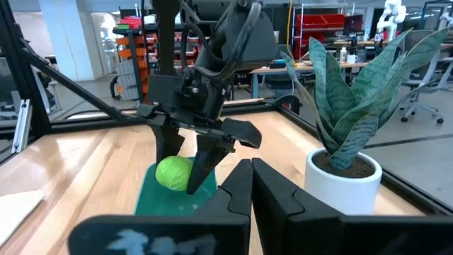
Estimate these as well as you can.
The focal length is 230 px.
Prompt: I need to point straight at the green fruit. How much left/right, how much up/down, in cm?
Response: left: 7.7 and down: 8.8

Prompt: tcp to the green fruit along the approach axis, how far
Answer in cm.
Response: 14.8

